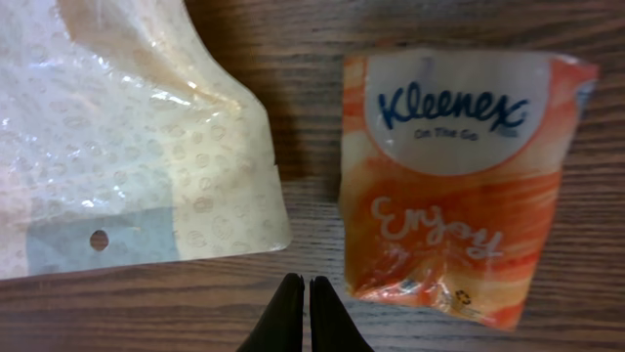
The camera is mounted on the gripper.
The orange Kleenex pack at (461,116) is approximately 0.049 metres in width.
